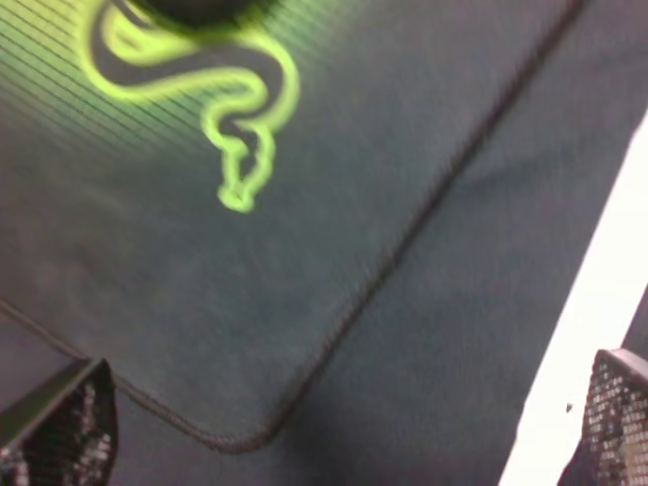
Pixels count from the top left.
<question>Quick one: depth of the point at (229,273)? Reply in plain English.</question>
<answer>From the lens, the point at (229,273) is about 19 cm away.</answer>
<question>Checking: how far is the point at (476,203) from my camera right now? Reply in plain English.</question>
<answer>The distance from the camera to the point at (476,203) is 18 cm.</answer>
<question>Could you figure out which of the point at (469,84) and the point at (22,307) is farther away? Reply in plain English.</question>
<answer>Comparing the point at (469,84) with the point at (22,307), the object at greater depth is the point at (22,307).</answer>
